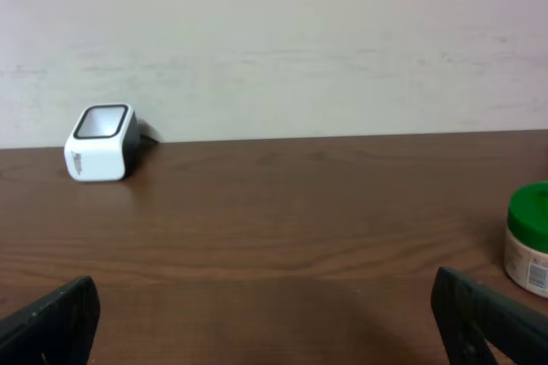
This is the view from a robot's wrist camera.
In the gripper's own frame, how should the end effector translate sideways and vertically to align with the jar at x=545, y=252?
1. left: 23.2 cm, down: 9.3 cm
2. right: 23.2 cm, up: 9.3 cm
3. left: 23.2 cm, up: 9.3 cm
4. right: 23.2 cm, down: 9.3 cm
4.
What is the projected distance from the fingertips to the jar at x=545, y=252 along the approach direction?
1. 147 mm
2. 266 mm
1.
